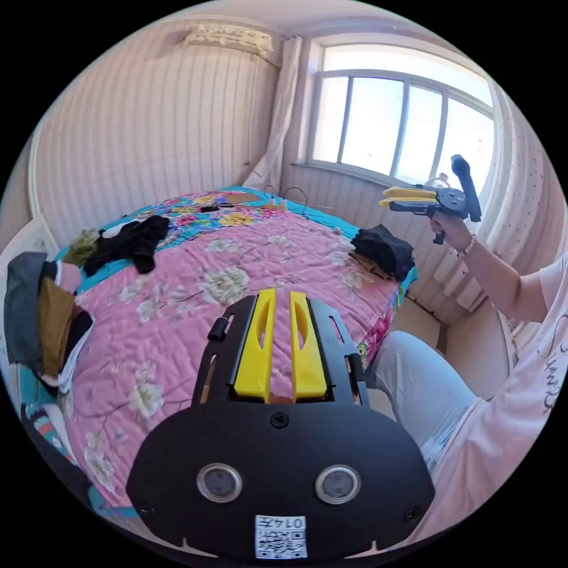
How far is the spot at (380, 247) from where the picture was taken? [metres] The distance from the camera to the spot at (380, 247) comes out to 0.640 meters.
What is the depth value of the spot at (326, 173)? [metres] Looking through the camera, the spot at (326, 173) is about 1.615 meters away.
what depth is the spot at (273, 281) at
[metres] The image puts the spot at (273, 281) at a depth of 0.607 meters.
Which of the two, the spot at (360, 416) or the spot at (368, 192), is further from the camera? In terms of distance to the camera, between the spot at (360, 416) and the spot at (368, 192) the larger belongs to the spot at (368, 192).
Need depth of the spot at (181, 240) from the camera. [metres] From where the picture was taken, the spot at (181, 240) is about 0.785 meters away.
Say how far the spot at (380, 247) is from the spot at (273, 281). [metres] The straight-line distance between the spot at (380, 247) and the spot at (273, 281) is 0.481 meters.
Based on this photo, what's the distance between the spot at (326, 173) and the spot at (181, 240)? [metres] The straight-line distance between the spot at (326, 173) and the spot at (181, 240) is 1.715 meters.
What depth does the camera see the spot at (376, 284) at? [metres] From the lens, the spot at (376, 284) is about 0.656 meters away.
